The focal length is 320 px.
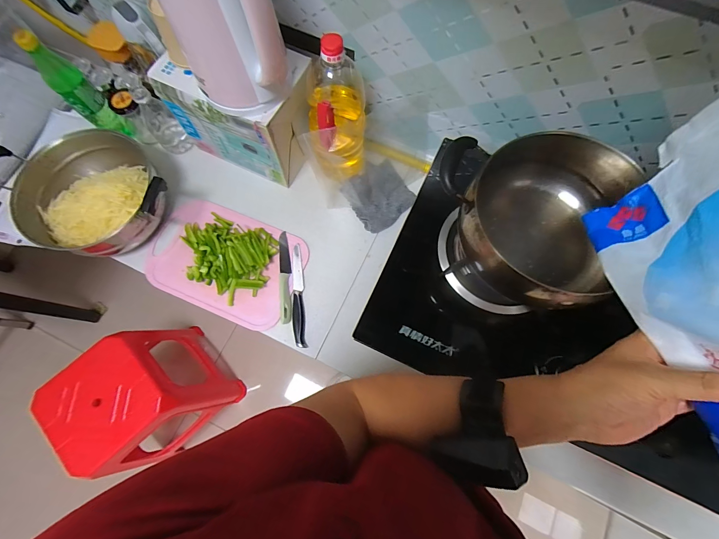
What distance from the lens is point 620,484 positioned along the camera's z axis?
0.672m

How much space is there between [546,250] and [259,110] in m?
0.510

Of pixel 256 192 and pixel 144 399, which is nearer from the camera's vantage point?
pixel 256 192

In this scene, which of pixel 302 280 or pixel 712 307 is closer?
pixel 712 307

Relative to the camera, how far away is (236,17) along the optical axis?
1.303ft

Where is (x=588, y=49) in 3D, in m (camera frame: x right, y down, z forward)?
(0.290, -0.280, 0.413)

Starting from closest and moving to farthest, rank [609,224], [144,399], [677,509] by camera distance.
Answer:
1. [609,224]
2. [677,509]
3. [144,399]

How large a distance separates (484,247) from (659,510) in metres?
0.665

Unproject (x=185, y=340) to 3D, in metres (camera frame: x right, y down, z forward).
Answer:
(-0.642, 0.262, 1.157)

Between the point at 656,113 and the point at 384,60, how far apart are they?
1.322 feet

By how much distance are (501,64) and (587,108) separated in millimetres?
147

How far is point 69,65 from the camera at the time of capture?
0.588 metres

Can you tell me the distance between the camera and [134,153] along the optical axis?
2.488 feet

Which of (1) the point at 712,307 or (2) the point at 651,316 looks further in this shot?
(2) the point at 651,316

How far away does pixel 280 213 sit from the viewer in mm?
708

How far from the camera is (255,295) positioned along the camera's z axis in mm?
635

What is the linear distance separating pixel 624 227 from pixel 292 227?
55.5 centimetres

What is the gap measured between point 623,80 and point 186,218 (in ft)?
2.539

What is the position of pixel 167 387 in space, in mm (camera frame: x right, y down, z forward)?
(-592, 361, 966)

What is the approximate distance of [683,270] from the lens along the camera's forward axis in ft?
0.844

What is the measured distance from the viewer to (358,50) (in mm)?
552

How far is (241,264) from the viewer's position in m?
0.628

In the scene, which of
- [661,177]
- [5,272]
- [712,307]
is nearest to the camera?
[712,307]
